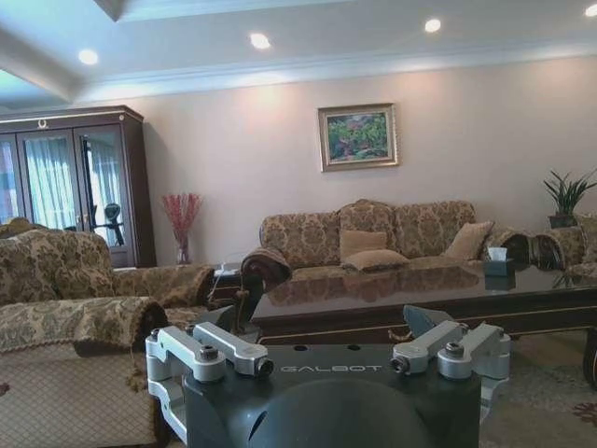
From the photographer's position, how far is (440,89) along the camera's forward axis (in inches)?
148.02

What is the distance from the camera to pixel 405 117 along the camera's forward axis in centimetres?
377.0

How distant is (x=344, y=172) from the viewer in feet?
12.435

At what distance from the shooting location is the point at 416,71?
3757 millimetres

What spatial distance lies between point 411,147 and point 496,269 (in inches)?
80.57

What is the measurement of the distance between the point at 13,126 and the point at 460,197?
434.3cm

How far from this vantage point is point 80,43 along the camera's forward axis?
10.008ft

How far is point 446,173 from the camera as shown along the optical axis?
3781mm

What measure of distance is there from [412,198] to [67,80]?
3694 mm

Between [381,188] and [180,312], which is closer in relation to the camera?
[180,312]

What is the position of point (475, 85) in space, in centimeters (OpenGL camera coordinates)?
(180.6, 147.9, -375.7)

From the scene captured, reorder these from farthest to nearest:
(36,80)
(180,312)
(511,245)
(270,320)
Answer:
(36,80), (511,245), (180,312), (270,320)

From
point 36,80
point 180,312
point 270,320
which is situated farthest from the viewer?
point 36,80

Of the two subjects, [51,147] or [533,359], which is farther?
[51,147]

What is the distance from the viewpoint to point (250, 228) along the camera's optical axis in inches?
149.56

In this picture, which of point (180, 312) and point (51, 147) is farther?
point (51, 147)

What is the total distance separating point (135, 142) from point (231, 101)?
40.70 inches

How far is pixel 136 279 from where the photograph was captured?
2.356 m

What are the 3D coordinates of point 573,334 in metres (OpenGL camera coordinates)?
(1.822, -0.704, -2.427)

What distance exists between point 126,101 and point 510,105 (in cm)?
396.3

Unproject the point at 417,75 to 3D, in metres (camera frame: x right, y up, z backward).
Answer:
(1.208, 1.582, -3.758)

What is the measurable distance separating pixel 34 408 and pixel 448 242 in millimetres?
3206

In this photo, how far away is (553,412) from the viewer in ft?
5.200
